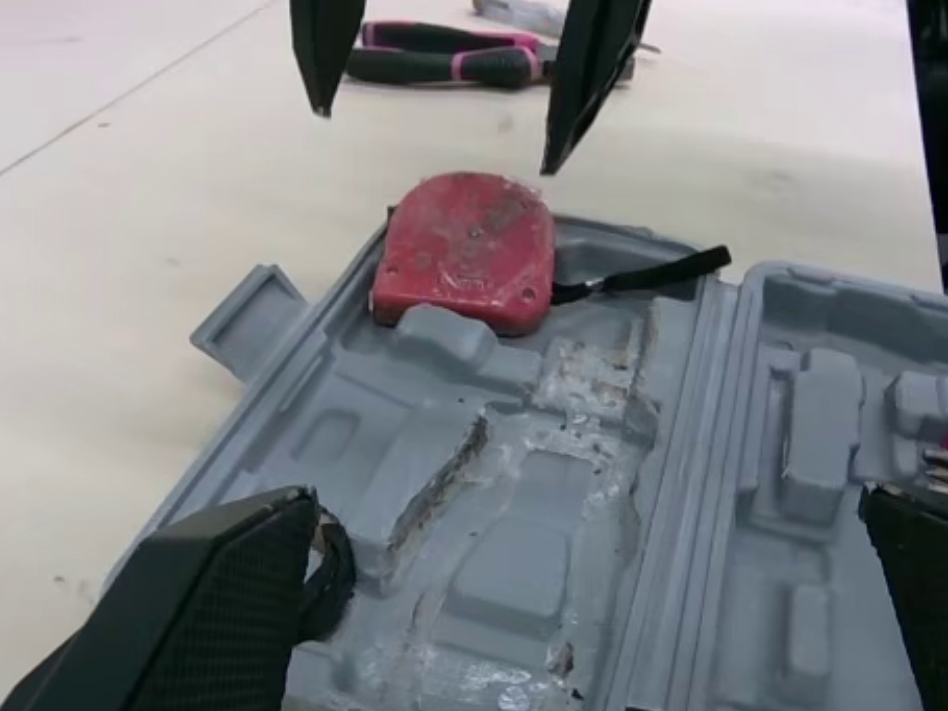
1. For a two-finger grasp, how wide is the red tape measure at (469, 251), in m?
Just about 0.06 metres.
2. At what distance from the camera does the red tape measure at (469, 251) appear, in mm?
I'd say 279 millimetres.
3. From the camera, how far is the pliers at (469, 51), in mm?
Roughly 453 millimetres from the viewpoint.
